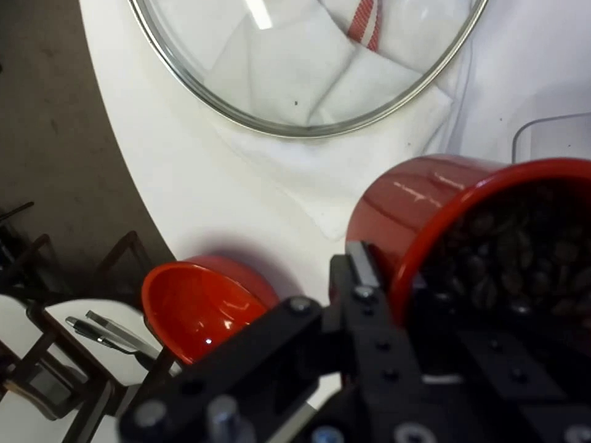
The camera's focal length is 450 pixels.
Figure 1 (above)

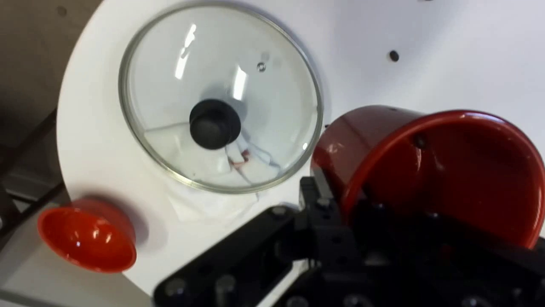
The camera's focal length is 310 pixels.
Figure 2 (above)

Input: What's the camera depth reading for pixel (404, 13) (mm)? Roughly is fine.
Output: The depth is 303 millimeters.
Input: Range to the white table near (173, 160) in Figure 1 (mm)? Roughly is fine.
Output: Depth: 426 millimeters.
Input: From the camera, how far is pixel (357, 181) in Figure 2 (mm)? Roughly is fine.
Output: Its depth is about 127 millimeters.
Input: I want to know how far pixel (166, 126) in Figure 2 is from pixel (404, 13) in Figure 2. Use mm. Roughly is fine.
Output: I get 309 millimeters.
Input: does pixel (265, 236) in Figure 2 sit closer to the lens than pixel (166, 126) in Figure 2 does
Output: Yes.
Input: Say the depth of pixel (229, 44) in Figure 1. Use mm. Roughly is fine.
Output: Pixel (229, 44) in Figure 1 sits about 329 millimeters away.
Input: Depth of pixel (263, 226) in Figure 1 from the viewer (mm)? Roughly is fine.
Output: Pixel (263, 226) in Figure 1 sits about 422 millimeters away.
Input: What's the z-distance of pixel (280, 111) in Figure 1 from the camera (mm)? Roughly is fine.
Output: 330 millimeters, roughly.
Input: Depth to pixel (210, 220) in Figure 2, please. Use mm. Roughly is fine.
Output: The camera is 502 millimeters from pixel (210, 220) in Figure 2.
